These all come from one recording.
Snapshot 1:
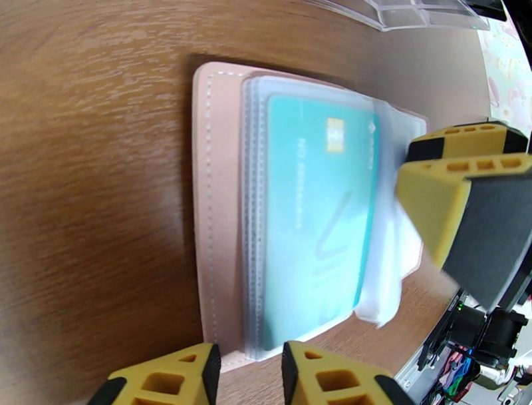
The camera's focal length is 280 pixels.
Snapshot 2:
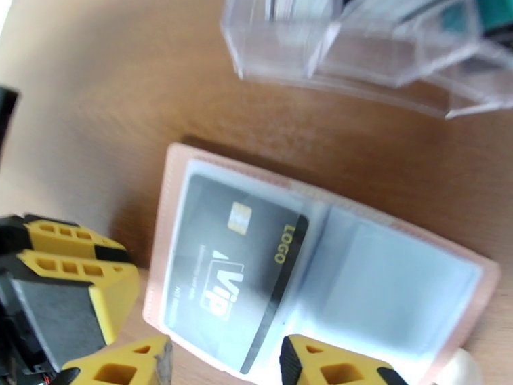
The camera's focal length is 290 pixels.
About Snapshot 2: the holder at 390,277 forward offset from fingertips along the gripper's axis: 1.5 centimeters.
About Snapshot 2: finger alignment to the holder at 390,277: 5.9 centimeters to the right; 1.2 centimeters up.
